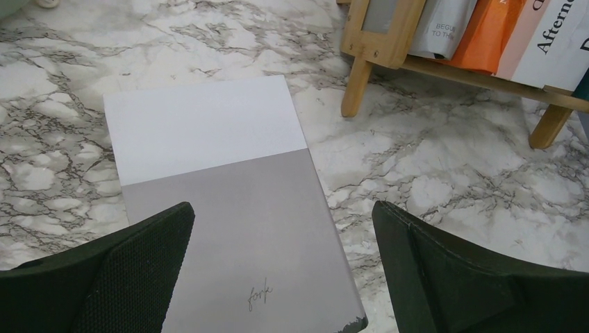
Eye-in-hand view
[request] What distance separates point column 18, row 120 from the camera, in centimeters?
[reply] 27.1 cm or so.
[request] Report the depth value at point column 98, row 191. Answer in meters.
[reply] About 0.275 m.
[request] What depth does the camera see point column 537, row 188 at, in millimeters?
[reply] Close to 465 mm.
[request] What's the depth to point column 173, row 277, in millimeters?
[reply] Maybe 124 mm.
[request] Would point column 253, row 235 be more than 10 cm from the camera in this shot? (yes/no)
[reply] Yes.
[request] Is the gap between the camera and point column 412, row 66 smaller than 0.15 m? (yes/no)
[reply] No.
